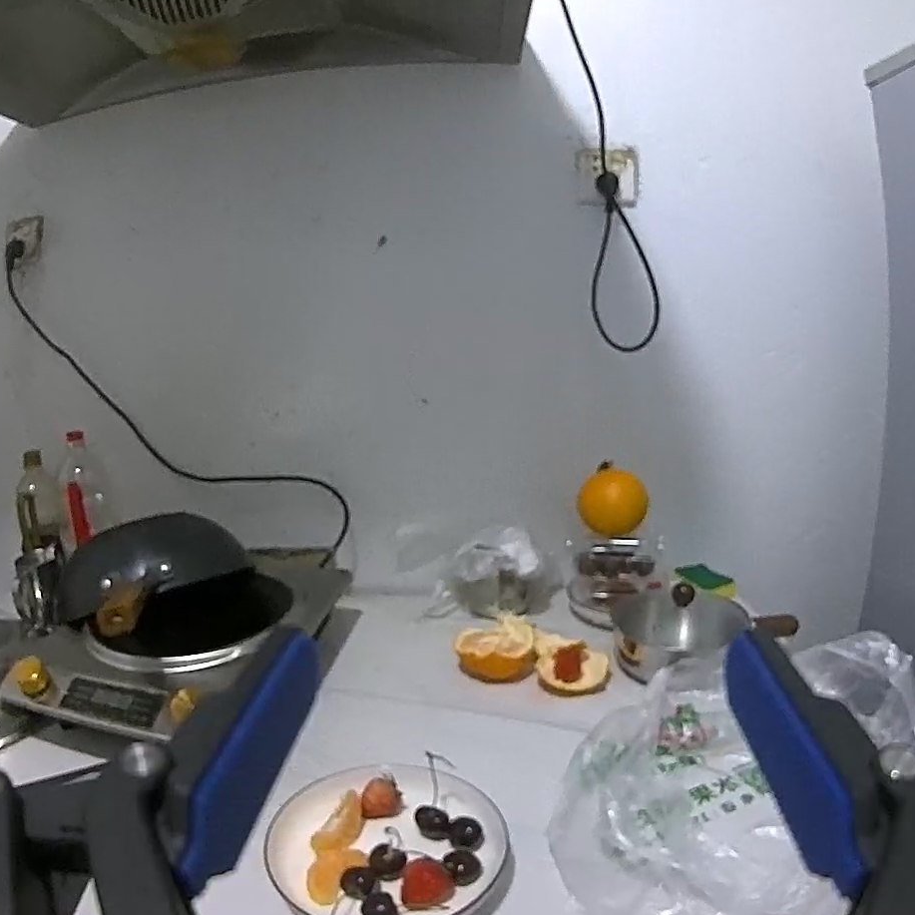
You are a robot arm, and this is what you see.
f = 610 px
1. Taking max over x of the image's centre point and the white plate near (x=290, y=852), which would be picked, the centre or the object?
the centre
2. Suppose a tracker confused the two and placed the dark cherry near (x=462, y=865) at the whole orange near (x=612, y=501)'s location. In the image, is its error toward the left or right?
right
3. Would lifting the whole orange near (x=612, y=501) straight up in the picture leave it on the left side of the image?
no
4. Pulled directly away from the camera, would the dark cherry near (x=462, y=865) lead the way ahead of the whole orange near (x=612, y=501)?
no
